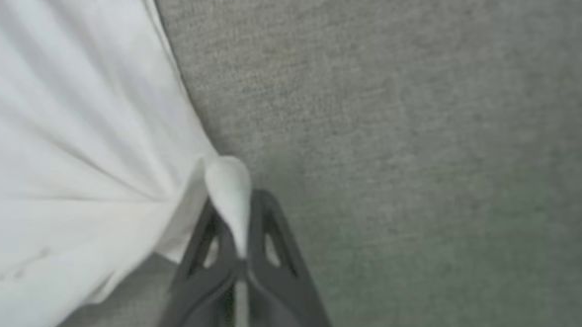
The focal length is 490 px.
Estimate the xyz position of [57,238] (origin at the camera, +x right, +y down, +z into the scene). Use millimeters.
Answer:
(-69, 22, 136)

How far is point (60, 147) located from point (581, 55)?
0.465 feet

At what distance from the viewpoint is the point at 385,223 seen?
13.4 cm

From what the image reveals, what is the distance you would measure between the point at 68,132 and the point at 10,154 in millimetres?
23

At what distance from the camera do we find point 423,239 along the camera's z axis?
135 mm

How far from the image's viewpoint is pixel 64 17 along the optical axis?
0.468 feet

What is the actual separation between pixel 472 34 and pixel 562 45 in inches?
0.87

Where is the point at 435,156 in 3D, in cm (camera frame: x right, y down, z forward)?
(3.7, -0.2, 13.1)

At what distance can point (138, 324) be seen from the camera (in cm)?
14.8

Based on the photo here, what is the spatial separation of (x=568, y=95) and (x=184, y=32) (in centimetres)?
10.4

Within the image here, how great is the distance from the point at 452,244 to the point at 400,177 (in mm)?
23

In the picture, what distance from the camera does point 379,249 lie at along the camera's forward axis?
0.445 feet

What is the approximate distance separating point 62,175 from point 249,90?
6.1cm

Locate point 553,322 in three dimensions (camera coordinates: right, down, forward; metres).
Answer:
(0.067, 0.041, 0.129)

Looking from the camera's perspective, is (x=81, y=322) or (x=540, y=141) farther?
(x=81, y=322)

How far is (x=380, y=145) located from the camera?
13.1 cm

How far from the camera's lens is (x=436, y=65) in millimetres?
127

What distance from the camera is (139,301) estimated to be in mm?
146

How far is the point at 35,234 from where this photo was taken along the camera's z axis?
13.9cm
